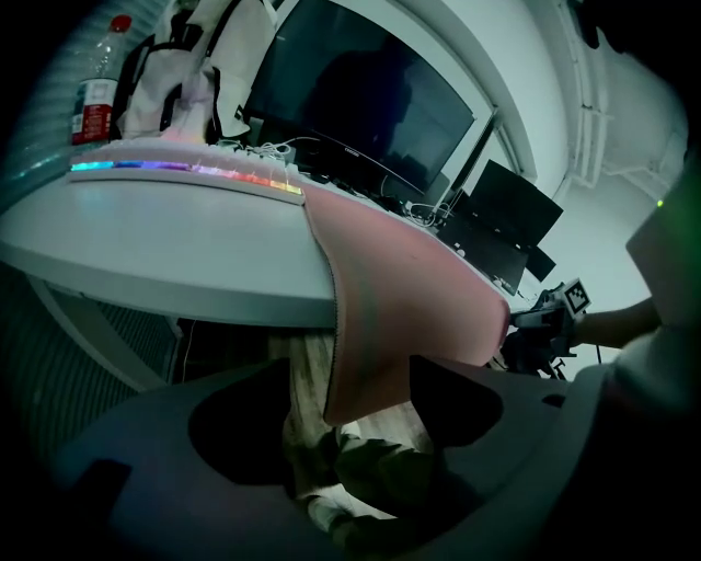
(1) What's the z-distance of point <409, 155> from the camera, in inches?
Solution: 16.8 inches
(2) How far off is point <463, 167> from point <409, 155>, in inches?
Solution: 33.7 inches
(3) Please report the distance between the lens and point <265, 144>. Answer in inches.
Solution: 13.2 inches
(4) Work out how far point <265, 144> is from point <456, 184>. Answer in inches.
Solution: 47.8 inches
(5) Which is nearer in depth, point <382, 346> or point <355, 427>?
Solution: Point <382, 346>
